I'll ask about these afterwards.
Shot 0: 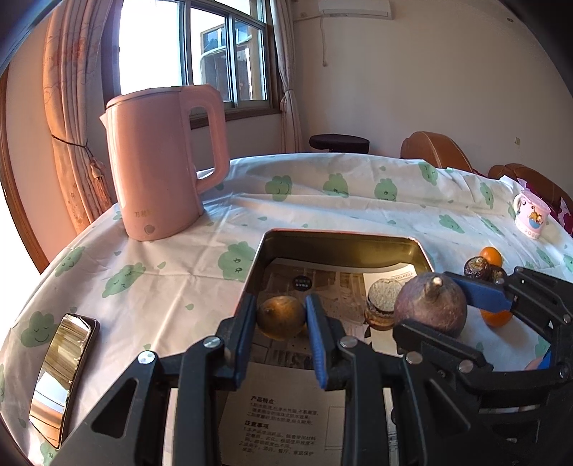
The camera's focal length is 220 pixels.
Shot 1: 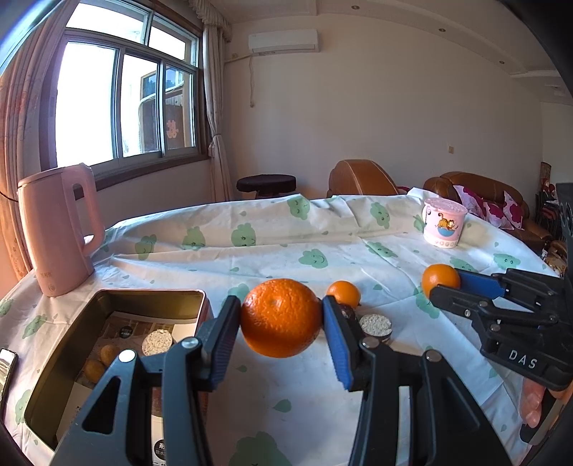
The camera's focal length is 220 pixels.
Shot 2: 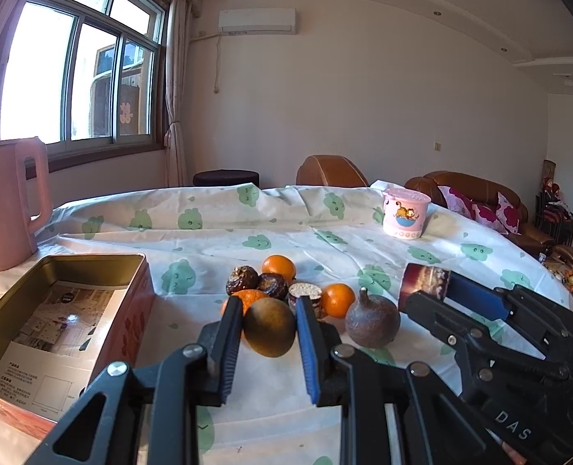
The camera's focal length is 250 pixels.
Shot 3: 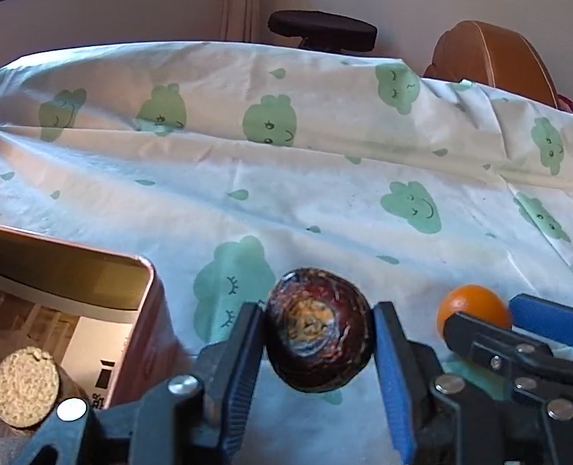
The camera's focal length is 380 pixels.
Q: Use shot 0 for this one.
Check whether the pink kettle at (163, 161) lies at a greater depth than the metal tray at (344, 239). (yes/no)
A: Yes
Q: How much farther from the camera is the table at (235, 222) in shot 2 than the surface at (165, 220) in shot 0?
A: 16.1 centimetres
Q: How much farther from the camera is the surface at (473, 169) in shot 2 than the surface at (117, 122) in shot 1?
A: 154.6 centimetres
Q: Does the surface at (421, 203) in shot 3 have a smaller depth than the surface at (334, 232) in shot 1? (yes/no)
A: Yes
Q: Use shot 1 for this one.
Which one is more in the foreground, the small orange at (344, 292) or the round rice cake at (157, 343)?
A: The round rice cake
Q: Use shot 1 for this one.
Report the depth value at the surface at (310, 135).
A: About 222.0 centimetres
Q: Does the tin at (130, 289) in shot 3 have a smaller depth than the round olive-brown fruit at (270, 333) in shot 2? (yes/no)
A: No
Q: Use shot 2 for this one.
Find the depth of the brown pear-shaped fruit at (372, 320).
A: About 18.1 centimetres
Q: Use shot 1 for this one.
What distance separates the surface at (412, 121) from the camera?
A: About 191.6 centimetres
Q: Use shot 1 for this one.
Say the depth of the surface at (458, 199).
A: About 172.7 centimetres
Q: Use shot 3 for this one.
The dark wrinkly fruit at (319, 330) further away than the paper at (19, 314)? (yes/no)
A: No
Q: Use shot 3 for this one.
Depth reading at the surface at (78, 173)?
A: About 23.6 centimetres
